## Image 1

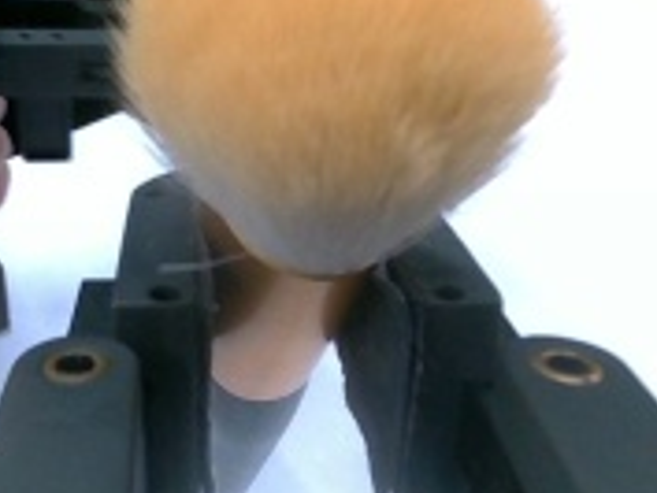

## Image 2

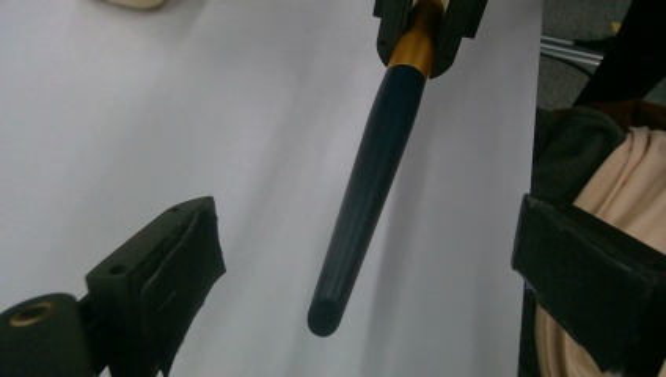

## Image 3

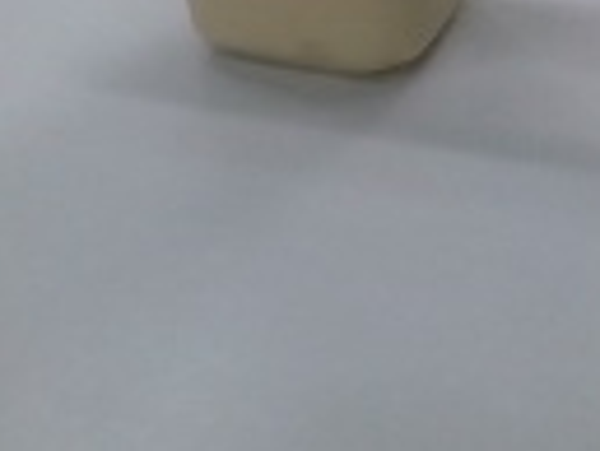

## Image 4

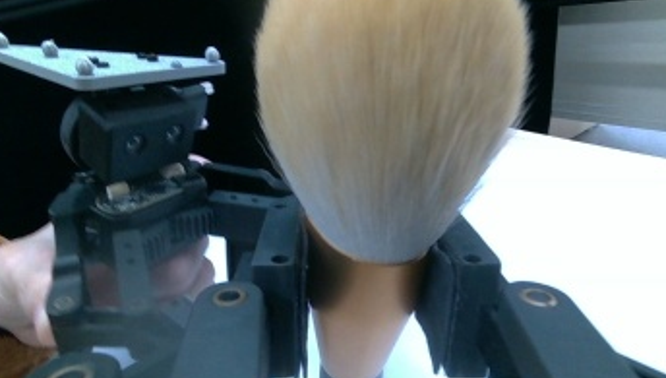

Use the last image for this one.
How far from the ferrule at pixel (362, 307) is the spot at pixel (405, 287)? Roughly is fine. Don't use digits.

one centimetre

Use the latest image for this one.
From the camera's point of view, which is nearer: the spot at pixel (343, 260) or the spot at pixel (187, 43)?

the spot at pixel (343, 260)

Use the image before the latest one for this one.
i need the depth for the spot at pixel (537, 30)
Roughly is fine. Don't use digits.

thirty-three centimetres

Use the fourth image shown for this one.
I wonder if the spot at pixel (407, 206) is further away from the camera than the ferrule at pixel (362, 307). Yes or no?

no

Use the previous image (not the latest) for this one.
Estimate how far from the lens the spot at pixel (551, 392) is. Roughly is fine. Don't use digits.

twenty-one centimetres

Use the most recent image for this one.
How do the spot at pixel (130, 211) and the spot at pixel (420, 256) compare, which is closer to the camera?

the spot at pixel (420, 256)

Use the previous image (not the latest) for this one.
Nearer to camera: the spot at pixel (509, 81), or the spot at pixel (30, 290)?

the spot at pixel (30, 290)

